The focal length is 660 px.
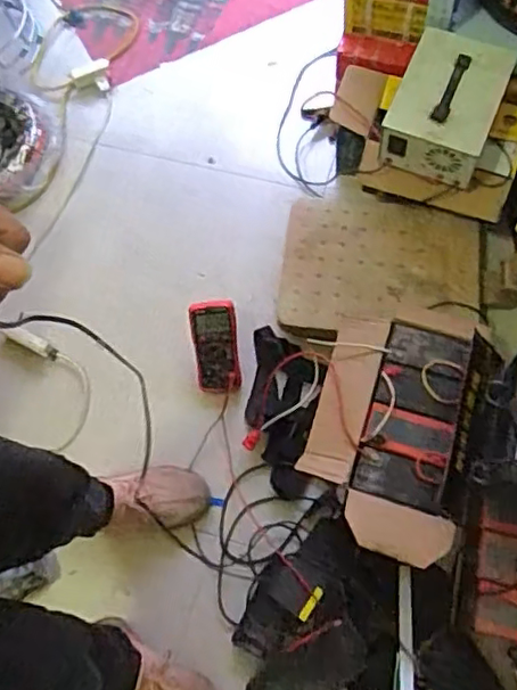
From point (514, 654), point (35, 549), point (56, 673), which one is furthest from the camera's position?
point (514, 654)

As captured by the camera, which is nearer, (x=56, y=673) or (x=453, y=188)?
(x=56, y=673)

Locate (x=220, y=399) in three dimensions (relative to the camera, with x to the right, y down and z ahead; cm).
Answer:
(-7.5, 10.6, 138.7)

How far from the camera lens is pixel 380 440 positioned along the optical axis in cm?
111.9

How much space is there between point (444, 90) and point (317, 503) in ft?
2.710

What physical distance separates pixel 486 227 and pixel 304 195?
411 mm

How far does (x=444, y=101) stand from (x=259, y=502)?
848 millimetres

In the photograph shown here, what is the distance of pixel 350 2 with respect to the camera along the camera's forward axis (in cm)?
136.7

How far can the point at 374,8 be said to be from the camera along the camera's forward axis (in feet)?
4.463

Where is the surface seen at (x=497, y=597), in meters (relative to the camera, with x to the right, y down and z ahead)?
(0.376, 0.391, 1.053)

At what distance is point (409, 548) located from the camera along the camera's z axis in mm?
1002

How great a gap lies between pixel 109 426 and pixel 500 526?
793 millimetres

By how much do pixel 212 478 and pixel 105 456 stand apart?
9.54 inches

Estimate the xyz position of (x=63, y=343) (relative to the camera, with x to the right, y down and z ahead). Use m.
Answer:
(-0.408, -0.010, 1.437)

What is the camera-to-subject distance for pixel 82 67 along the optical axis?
5.531 feet

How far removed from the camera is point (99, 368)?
1.443 meters

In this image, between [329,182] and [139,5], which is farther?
[139,5]

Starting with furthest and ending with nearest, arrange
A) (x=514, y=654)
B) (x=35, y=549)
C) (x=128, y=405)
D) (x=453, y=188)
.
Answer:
(x=128, y=405)
(x=453, y=188)
(x=514, y=654)
(x=35, y=549)

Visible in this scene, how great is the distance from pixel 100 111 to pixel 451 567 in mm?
1315

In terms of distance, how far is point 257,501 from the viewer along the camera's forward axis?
1.289 m

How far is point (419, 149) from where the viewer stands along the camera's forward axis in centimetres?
122.7

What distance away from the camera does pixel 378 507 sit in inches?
42.52
